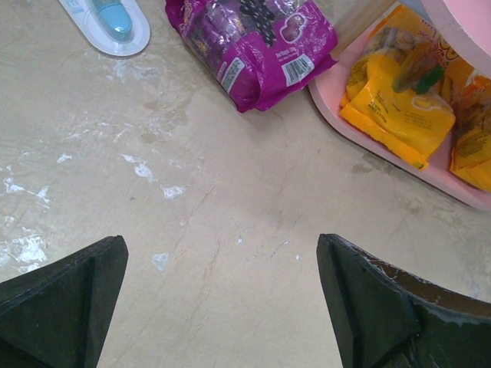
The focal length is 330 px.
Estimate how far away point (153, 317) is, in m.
0.30
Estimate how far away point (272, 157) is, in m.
0.39
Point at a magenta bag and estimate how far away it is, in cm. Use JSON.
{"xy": [262, 41], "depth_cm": 33.4}
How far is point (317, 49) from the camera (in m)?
0.37
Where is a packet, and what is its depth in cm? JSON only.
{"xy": [396, 109], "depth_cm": 38.4}
